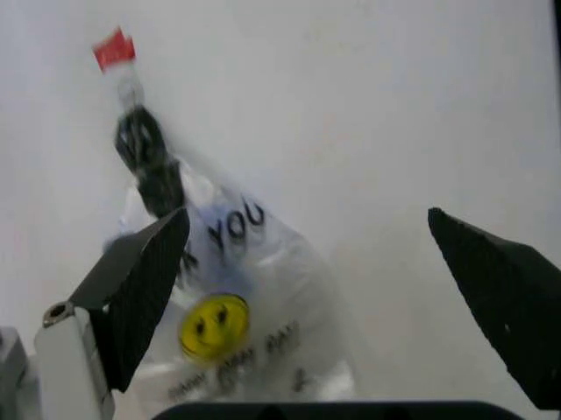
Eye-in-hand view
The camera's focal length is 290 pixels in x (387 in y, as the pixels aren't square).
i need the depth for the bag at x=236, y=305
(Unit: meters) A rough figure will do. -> 0.39 m.
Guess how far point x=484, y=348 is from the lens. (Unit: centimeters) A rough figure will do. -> 41 cm.
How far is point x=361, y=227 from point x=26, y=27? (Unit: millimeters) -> 512 mm.
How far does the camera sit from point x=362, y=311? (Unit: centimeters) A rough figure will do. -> 42 cm.
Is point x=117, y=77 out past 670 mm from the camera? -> No.
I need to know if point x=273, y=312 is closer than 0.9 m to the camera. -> Yes.
